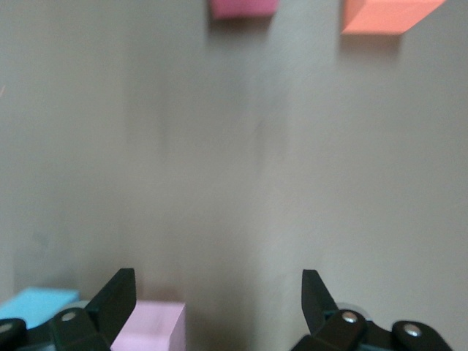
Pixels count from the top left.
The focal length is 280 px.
[request] If we only count the gripper's forward direction, how far is the orange block at (387, 14) from the fingertips? (in cm) Number only.
[reply] 9.8
[request] What's the offset between my fingertips and the pink block at (150, 325), per axis of my own frame? (in cm) Number only. Count left and up and forward as positive.
[reply] (7.2, -8.6, 9.6)
[request] In the gripper's frame of reference, is the orange block at (387, 14) up or down from the jaws' axis, and how much? (in cm) Number only. Count up as positive.
[reply] 19.7
[request] Determine the left-right offset of the orange block at (387, 14) from the fingertips. (in cm) Number only. Positive means left.
[reply] -14.2
